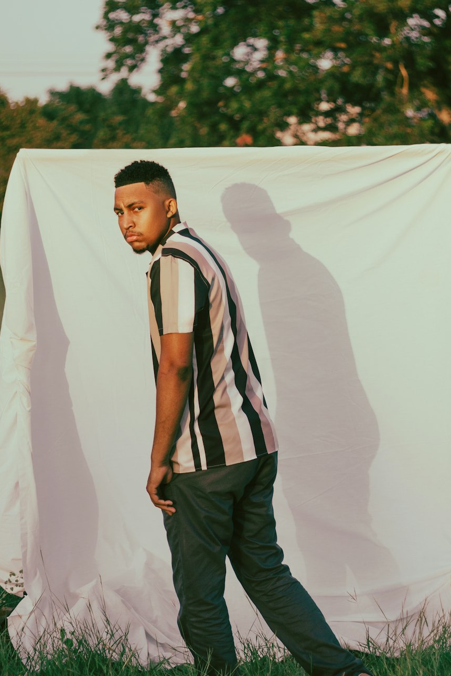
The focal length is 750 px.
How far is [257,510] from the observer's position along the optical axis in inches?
94.3

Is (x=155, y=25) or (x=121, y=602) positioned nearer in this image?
(x=121, y=602)

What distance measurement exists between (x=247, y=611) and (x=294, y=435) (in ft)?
2.71

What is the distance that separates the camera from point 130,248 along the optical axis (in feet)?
11.1

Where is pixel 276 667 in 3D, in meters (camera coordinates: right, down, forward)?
(0.18, 1.16, 2.60)

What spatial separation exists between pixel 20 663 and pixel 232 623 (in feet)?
3.08

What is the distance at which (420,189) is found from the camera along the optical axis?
3.25m

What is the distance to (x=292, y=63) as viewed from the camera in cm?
1779

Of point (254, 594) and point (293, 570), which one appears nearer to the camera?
point (254, 594)

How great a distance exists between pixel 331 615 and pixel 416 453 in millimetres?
832

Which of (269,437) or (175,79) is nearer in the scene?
(269,437)

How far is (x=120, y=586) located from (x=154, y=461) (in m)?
1.39

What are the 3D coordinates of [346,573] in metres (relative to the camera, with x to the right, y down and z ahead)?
(0.56, 1.09, 3.43)

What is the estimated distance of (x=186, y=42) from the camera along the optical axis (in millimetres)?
20105

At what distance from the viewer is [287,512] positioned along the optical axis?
351 centimetres

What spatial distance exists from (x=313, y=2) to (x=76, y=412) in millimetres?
18186

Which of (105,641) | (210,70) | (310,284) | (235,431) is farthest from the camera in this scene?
(210,70)

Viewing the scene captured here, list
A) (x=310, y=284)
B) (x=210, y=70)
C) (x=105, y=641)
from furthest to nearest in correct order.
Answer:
(x=210, y=70) > (x=310, y=284) > (x=105, y=641)

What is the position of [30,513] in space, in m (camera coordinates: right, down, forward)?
(-0.77, 0.70, 2.96)

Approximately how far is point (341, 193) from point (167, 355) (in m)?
1.47

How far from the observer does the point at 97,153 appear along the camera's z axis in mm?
3192

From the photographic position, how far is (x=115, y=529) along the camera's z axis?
346 centimetres

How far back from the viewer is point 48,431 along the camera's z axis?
326 centimetres
